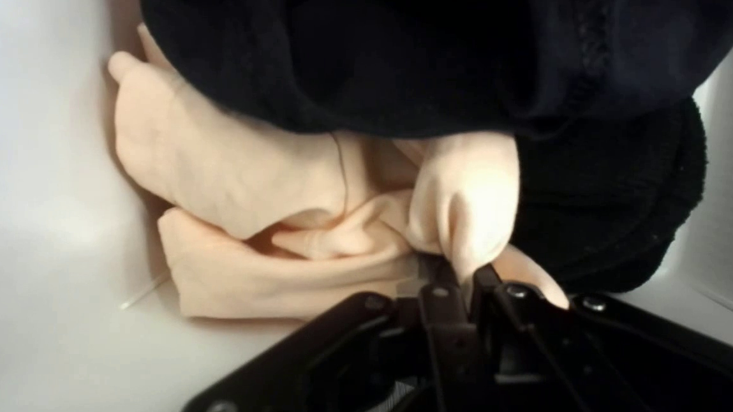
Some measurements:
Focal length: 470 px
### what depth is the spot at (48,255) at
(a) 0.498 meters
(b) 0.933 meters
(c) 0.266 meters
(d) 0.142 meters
d

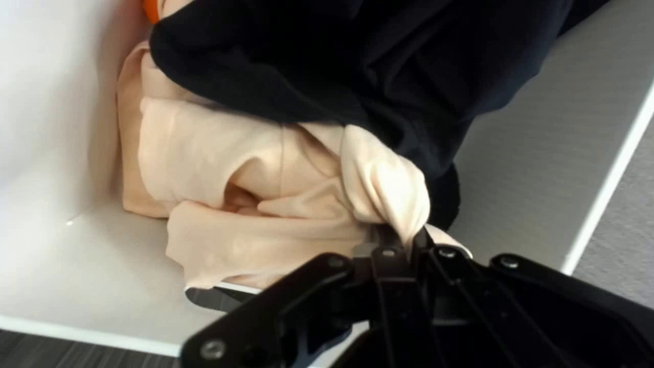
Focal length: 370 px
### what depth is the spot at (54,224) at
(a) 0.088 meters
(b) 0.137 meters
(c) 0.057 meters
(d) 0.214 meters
d

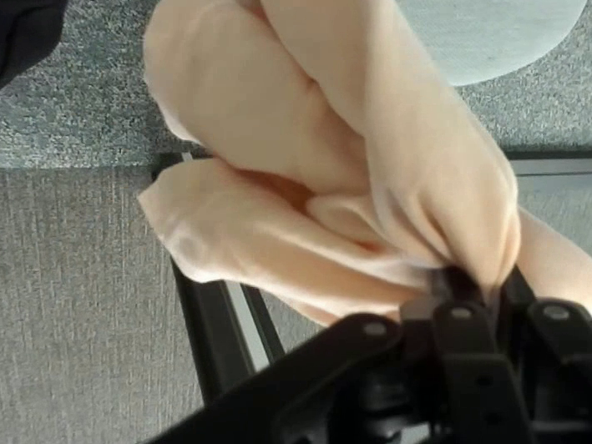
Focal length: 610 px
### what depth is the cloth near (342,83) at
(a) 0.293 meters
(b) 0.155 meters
b

